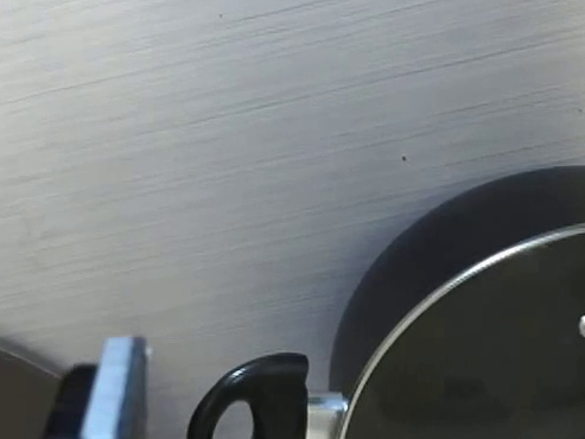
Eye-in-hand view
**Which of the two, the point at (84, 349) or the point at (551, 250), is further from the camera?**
point at (84, 349)

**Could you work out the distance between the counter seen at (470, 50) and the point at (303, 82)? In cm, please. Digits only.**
9

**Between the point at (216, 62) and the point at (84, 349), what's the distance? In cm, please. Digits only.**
19

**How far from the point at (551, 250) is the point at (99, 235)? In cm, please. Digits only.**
24

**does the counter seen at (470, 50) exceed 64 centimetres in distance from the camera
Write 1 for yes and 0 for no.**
0

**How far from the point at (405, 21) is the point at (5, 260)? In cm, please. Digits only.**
25

